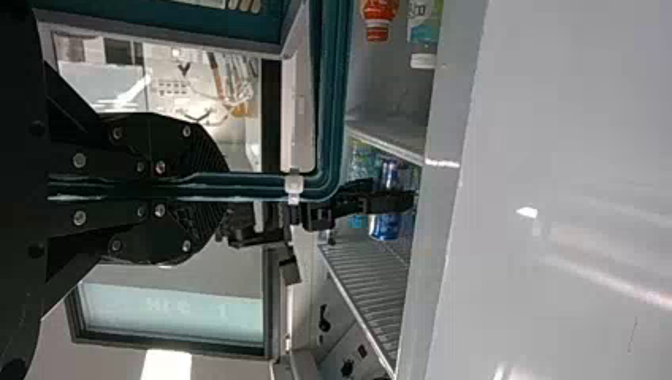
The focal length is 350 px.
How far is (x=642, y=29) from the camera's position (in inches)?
9.49

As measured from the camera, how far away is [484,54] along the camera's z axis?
21.2cm

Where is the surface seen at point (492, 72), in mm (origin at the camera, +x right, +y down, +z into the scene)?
(99, -74, 217)

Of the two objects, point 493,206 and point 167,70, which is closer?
point 493,206

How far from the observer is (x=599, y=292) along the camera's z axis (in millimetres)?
311

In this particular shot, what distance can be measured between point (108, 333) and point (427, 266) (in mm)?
1001

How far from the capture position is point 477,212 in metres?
0.247

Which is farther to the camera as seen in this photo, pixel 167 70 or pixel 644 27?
pixel 167 70

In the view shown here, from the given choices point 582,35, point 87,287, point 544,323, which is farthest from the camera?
point 87,287

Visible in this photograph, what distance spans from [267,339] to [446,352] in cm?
70.7

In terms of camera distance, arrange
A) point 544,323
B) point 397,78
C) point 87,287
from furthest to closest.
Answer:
point 87,287 > point 397,78 > point 544,323

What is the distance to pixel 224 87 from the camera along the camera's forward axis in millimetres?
764

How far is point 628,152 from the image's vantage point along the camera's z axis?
0.886 feet

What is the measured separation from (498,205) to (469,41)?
11.5cm

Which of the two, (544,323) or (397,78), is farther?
(397,78)

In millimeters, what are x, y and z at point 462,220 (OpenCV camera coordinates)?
(90, 23, 244)

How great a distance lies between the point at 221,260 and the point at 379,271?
0.401 metres

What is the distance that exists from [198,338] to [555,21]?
1.004 metres

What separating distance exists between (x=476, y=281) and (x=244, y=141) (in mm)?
648

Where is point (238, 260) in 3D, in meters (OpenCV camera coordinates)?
(-0.242, 0.179, 0.853)

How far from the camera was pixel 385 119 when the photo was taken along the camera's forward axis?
0.711m

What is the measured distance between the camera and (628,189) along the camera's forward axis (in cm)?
28.1

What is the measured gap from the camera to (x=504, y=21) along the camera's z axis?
211mm
